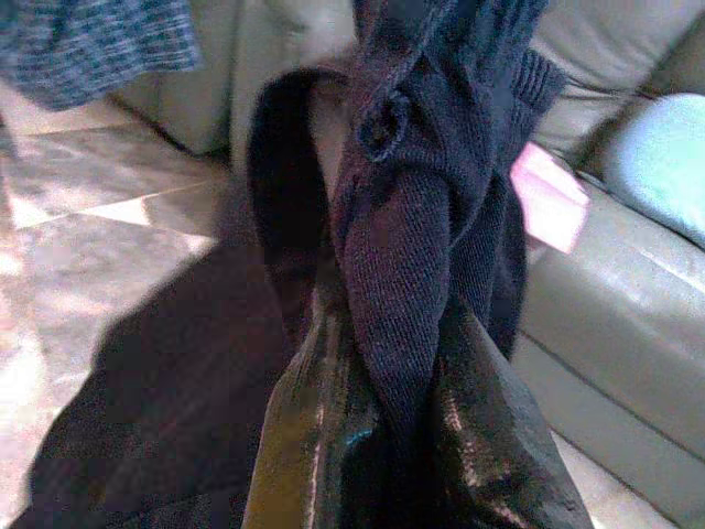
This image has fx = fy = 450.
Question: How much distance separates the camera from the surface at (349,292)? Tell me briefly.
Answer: The surface at (349,292) is at a depth of 6.8 centimetres.

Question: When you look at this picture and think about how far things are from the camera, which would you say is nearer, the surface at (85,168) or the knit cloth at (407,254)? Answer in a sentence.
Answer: Of the surface at (85,168) and the knit cloth at (407,254), the one in front from the camera's view is the knit cloth at (407,254).

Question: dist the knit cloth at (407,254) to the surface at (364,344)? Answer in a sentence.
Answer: The direct distance between the knit cloth at (407,254) and the surface at (364,344) works out to 1.4 centimetres.

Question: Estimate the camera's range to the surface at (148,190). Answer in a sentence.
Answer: The image puts the surface at (148,190) at a depth of 107.8 centimetres.

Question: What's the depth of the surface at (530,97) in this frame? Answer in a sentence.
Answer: The camera is separated from the surface at (530,97) by 10.9 centimetres.

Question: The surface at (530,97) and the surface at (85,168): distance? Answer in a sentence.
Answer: The surface at (85,168) lies at a distance from the surface at (530,97) of about 118.3 centimetres.

